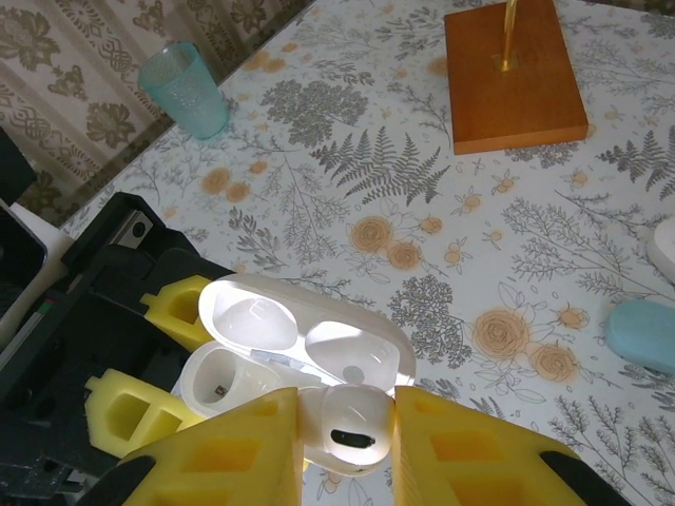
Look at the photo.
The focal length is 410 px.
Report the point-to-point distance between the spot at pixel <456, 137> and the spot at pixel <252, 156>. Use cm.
24.1 centimetres
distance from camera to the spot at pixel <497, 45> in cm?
45.3 centimetres
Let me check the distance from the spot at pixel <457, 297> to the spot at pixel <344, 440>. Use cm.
27.9 centimetres
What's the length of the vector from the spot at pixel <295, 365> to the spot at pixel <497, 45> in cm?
46.8 centimetres
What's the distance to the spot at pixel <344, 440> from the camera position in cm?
8.4 centimetres
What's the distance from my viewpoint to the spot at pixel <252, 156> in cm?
50.2 centimetres
